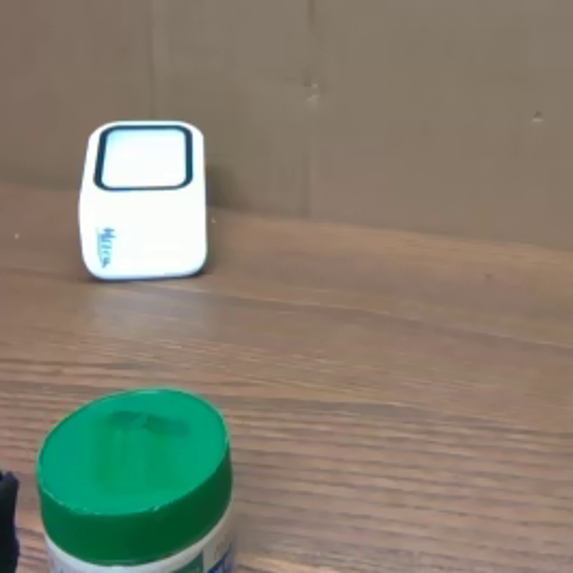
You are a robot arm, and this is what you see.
Does the width of the ribbed green screw lid at (137,452) exceed 3.3 inches?
=> no
How far back from the lens is the ribbed green screw lid at (137,452)? Roughly is fine.
=> Roughly 10 inches.
